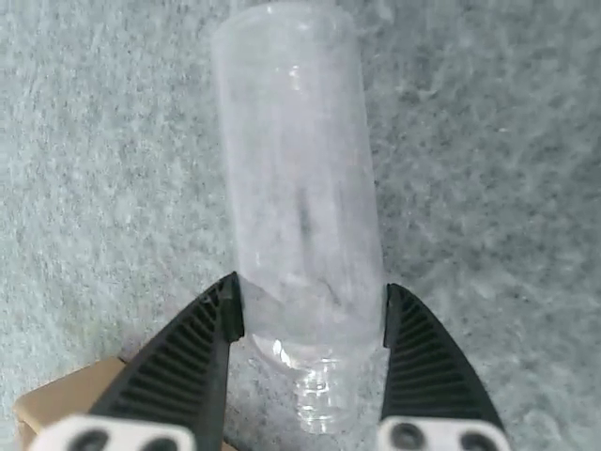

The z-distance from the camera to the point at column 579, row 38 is 115 mm.
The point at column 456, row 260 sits 141 mm from the camera.
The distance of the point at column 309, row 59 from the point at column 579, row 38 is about 75 mm.
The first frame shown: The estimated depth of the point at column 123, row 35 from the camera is 216 mm.
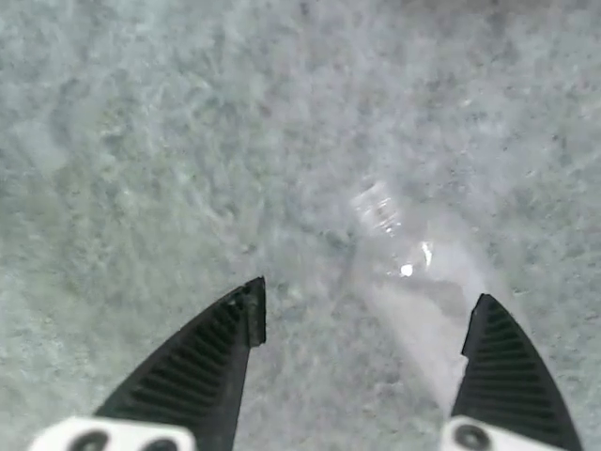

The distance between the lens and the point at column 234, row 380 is 100 mm.
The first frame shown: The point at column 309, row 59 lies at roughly 129 mm from the camera.
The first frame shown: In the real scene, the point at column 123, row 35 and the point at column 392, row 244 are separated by 174 mm, point to point.
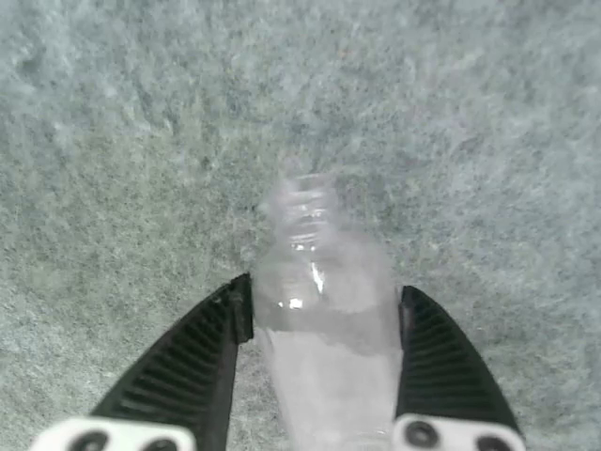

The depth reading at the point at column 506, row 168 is 127 mm.
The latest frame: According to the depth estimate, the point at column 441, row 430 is 76 mm from the camera.
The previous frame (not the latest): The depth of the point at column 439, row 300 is 183 mm.
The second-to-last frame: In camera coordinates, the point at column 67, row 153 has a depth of 166 mm.
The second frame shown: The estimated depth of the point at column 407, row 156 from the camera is 158 mm.
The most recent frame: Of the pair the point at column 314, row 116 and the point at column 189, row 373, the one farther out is the point at column 314, row 116.
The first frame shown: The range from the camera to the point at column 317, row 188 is 130 mm.
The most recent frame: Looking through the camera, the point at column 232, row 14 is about 124 mm away.
